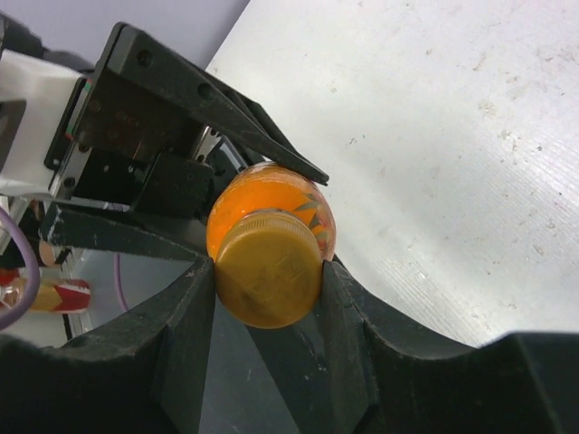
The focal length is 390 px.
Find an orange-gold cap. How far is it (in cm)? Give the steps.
Pixel: (268, 267)
Opposite edges: (268, 212), (268, 328)
Span in pixels = 328 - 212 = 116 px
Real span ≈ 4.3 cm
Depth = focal length · real span / span in pixels = 390 · 4.3 / 116 = 14.5 cm
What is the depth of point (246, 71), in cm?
65.1
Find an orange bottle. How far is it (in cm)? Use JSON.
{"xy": [270, 230], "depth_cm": 13.4}
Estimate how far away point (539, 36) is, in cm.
37.1
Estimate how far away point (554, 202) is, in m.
0.340
